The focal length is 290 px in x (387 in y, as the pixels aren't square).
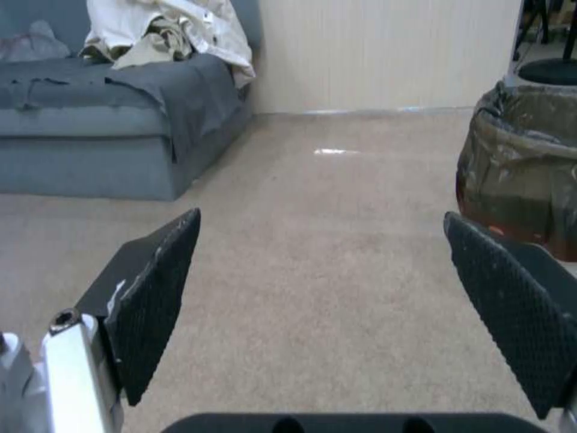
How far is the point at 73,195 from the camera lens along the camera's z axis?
993mm

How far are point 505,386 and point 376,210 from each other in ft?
1.466

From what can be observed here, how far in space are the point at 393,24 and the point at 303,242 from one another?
0.984 m

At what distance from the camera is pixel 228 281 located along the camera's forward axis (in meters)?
0.607

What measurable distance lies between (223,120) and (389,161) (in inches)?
23.73

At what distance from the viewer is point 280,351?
0.472 meters

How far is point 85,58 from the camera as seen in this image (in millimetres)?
1192

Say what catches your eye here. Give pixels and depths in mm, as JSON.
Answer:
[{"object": "can", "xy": [523, 169], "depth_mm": 423}]

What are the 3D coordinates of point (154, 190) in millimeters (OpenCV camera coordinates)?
(-411, -69, 906)

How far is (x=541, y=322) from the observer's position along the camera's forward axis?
74 mm

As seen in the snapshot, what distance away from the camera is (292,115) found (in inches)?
57.79

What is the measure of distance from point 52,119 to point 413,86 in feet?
4.550

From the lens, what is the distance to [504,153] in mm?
438

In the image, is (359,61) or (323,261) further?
(359,61)

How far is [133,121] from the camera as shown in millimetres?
829

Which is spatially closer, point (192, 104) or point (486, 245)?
point (486, 245)

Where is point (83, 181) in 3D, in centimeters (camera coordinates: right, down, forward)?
(-67.2, -9.6, 96.3)

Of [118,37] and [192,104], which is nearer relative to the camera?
[192,104]
